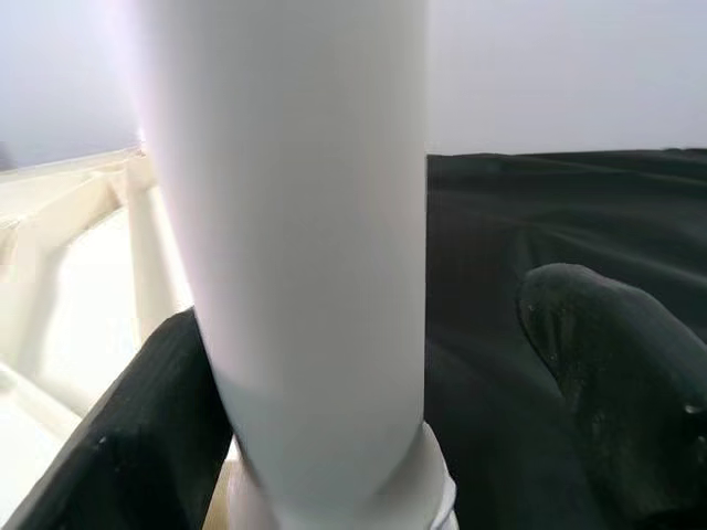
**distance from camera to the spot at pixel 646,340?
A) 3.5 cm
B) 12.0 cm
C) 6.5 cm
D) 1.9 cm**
C

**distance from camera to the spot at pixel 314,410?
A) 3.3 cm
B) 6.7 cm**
B

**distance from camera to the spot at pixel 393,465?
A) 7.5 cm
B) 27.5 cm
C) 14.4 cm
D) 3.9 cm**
A

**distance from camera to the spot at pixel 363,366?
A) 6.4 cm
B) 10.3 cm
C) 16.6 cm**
A

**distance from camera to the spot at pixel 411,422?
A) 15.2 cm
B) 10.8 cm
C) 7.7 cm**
C

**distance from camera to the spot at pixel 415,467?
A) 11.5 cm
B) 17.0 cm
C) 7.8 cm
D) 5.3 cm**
C

